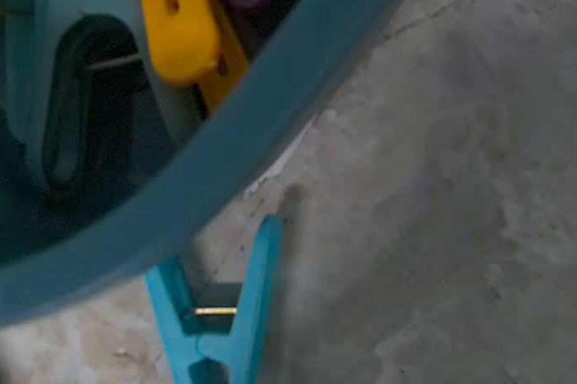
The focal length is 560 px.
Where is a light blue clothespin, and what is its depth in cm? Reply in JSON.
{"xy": [199, 343], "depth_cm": 11.3}
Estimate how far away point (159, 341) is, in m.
0.122
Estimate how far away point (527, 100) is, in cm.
11.0
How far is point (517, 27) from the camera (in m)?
0.110
